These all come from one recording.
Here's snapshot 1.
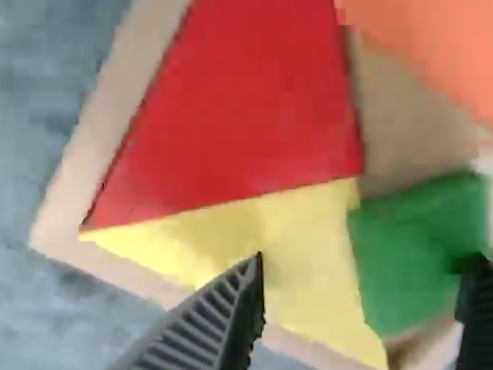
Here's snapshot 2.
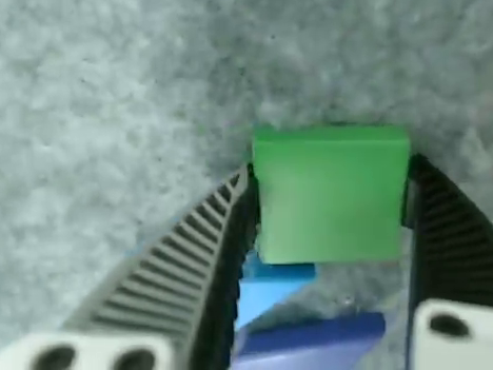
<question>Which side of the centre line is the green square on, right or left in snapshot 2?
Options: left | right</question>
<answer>right</answer>
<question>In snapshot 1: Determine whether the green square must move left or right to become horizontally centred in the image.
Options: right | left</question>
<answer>left</answer>
